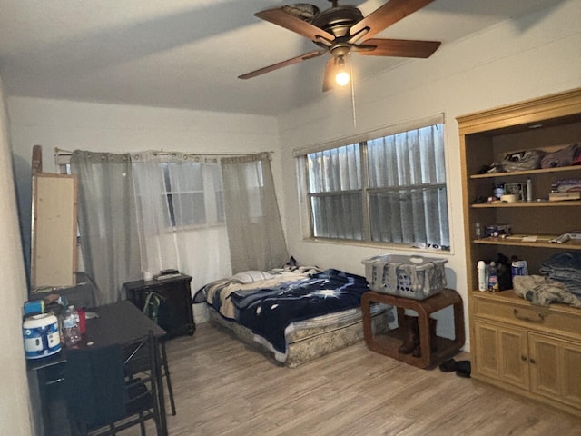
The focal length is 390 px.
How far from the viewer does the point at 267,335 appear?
3406mm

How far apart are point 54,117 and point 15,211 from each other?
1495 mm

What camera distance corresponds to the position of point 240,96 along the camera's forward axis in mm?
4191

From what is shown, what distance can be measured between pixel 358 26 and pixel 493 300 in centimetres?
197

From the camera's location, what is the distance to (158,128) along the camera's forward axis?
4.48 metres

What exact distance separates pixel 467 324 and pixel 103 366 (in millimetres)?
2806

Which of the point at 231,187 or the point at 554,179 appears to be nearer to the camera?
the point at 554,179

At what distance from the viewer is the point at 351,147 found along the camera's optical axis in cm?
442

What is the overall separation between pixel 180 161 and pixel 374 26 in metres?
3.19

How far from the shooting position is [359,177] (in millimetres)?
4363

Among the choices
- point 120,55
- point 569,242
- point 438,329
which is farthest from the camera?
point 438,329

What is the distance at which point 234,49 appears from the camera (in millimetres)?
2867

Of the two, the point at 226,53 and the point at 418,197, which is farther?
the point at 418,197

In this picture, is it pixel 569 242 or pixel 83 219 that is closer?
pixel 569 242

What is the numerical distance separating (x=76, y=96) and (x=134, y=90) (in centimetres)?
62

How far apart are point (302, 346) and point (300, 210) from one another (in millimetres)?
2226

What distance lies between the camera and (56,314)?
2.19m

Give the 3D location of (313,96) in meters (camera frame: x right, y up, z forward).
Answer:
(0.27, 1.39, 4.46)

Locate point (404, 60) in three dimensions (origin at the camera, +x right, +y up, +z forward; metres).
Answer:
(1.03, 1.43, 3.52)

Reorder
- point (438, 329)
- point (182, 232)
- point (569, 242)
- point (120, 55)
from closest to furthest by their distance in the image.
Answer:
point (569, 242), point (120, 55), point (438, 329), point (182, 232)

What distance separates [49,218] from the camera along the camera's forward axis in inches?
107

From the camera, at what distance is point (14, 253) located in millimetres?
2057

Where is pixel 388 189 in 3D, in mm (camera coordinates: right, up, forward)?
(1023, 297, 4023)
